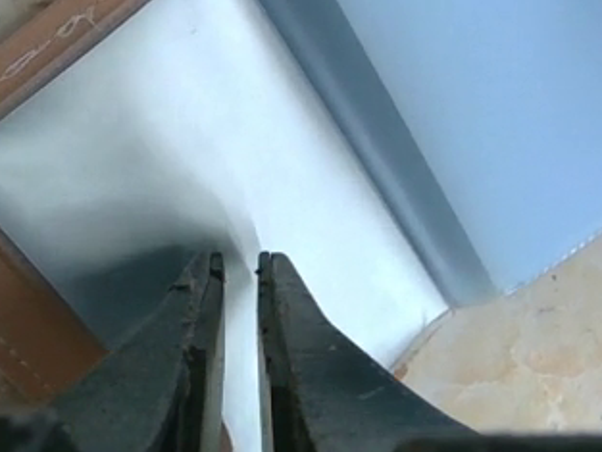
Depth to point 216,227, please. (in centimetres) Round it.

It's roughly 15 centimetres from the lens.

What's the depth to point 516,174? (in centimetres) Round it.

It's roughly 17 centimetres from the lens.

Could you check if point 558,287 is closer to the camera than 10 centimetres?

No

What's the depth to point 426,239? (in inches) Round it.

It's 7 inches away.

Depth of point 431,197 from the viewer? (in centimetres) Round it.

Looks like 16 centimetres.

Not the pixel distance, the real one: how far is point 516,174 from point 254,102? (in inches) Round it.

roughly 2 inches

